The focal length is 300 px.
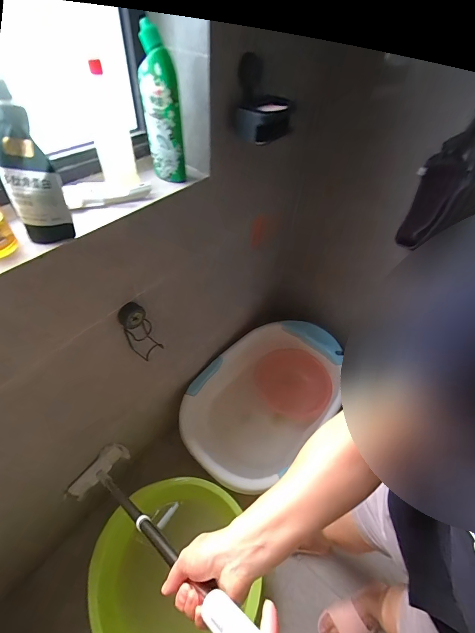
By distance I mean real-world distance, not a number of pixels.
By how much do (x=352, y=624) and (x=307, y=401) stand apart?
0.675 m

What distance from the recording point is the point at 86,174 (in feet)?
1.951

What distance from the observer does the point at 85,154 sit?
571 millimetres

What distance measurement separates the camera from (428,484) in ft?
0.956

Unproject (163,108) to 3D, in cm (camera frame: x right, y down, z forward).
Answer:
(-13.3, -37.8, 54.5)

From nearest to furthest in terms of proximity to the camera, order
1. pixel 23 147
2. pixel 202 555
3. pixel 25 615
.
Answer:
1. pixel 202 555
2. pixel 23 147
3. pixel 25 615

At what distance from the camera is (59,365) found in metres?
0.627

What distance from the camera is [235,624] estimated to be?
10.62 inches

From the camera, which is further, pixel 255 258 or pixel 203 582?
pixel 255 258

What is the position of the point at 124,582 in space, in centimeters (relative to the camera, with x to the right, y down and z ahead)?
(-28.9, 68.2, 77.1)

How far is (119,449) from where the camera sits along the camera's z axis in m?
0.965

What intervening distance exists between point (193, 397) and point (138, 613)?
0.603 meters

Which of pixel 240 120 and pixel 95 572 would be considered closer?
pixel 240 120

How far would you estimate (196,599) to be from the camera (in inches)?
12.30

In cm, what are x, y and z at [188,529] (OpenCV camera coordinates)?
(-15.2, 66.9, 94.1)

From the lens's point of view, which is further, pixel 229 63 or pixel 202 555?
pixel 229 63

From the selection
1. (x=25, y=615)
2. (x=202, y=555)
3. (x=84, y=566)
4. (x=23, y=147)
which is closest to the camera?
(x=202, y=555)

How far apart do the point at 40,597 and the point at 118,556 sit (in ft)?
1.050

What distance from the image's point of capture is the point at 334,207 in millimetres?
1013

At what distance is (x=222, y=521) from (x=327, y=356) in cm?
77.9

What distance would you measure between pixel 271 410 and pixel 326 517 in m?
0.913

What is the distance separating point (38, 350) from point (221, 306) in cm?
64.3

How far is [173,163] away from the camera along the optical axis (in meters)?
0.625
